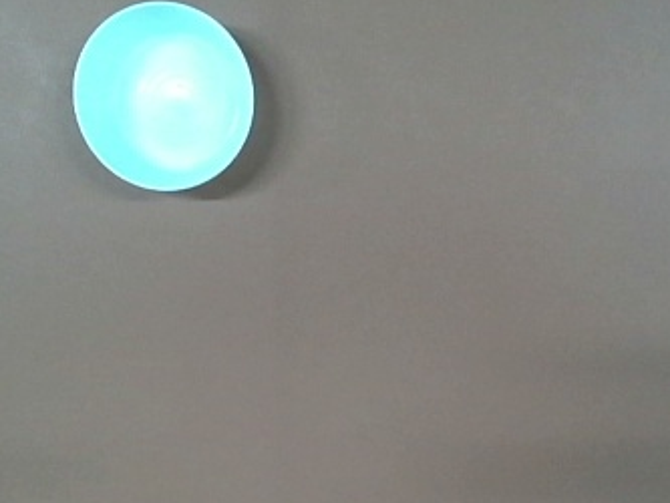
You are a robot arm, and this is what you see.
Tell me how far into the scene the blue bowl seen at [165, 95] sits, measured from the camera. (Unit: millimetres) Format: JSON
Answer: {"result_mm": 543}
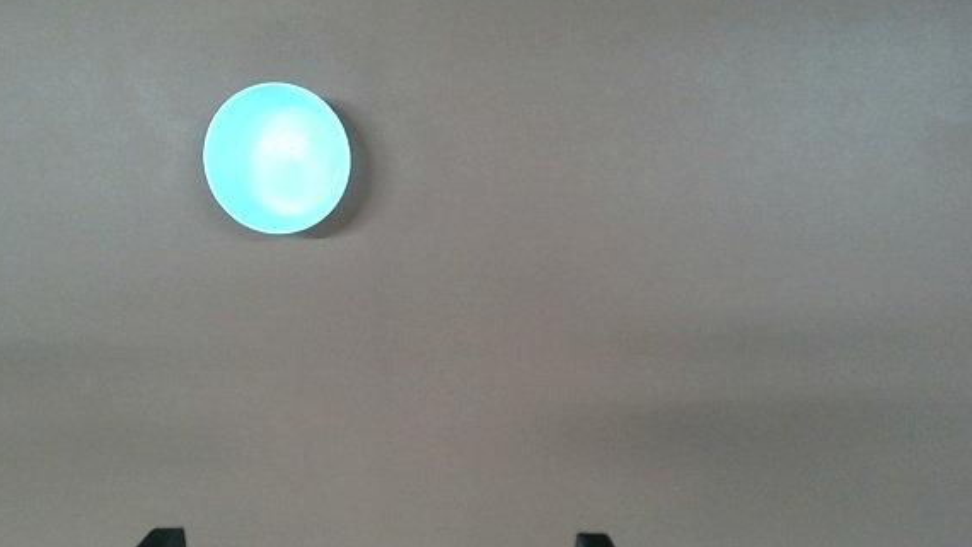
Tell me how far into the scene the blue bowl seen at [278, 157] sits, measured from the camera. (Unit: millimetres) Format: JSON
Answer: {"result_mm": 564}
